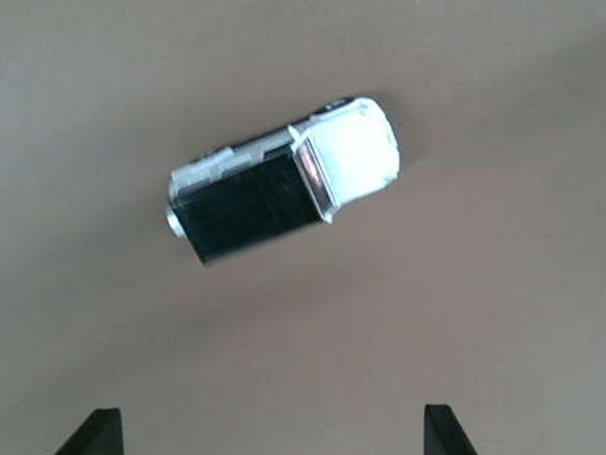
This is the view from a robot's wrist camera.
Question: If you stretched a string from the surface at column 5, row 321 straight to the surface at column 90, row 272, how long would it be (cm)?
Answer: approximately 7.5 cm

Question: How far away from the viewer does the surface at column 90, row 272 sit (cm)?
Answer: approximately 33.7 cm

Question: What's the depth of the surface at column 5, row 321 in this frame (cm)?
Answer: approximately 35.2 cm

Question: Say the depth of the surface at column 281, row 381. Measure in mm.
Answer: approximately 373 mm

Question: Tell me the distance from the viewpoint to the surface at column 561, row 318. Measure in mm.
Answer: approximately 350 mm

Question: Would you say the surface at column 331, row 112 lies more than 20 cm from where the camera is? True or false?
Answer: true

